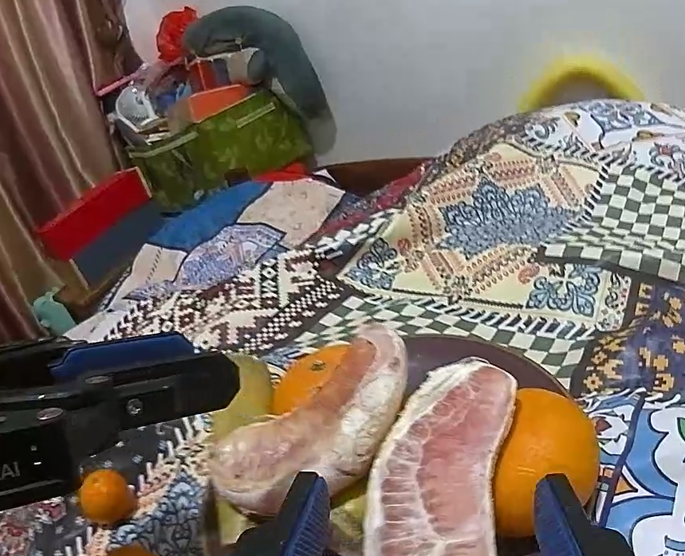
Seen from the camera, of pixel (113, 155) and pixel (450, 454) the further one is pixel (113, 155).
Measured from the camera, pixel (187, 253) sits behind pixel (95, 447) by eighty-nine centimetres.
The 3D distance between pixel (113, 155) and pixel (139, 67) comes to forty-three centimetres.
Between pixel (549, 193) and pixel (450, 454), the distance is thirty-seven centimetres.
The distance between the camera and pixel (139, 67) comes out to one hundred eighty-six centimetres.
Looking through the camera, pixel (186, 219) is about one hundred six centimetres away.
Pixel (549, 193) is at a depth of forty-five centimetres.
